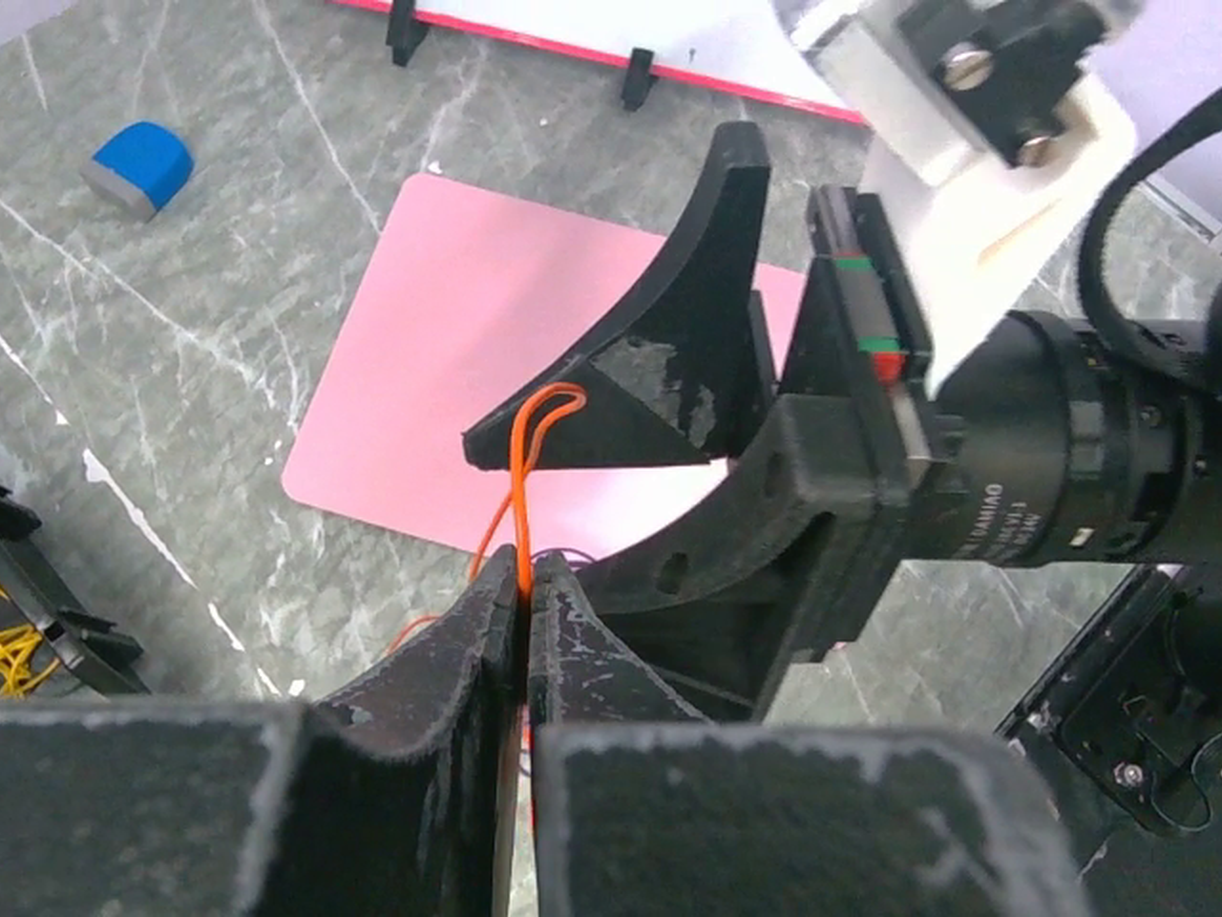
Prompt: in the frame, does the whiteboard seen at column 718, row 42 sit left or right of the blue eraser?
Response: right

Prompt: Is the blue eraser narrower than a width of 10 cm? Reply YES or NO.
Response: YES

